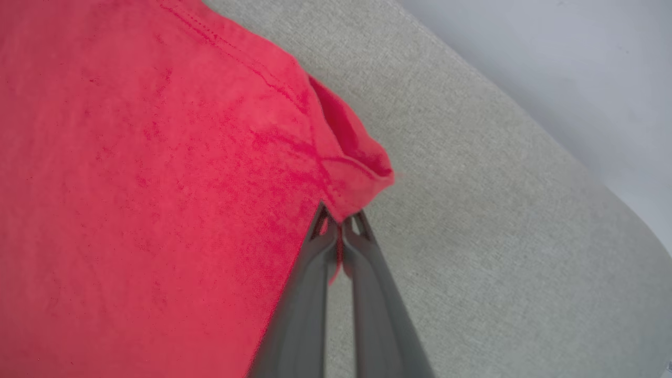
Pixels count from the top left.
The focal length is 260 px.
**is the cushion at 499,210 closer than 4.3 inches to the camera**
No.

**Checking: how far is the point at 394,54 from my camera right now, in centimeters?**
It's about 17.4 centimeters away.

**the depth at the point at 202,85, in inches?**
Looks like 6.1 inches.

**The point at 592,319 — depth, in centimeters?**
The point at 592,319 sits about 21.4 centimeters away.

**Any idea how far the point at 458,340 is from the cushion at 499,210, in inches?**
Straight line: 4.1 inches.

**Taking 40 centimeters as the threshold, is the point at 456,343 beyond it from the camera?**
No.

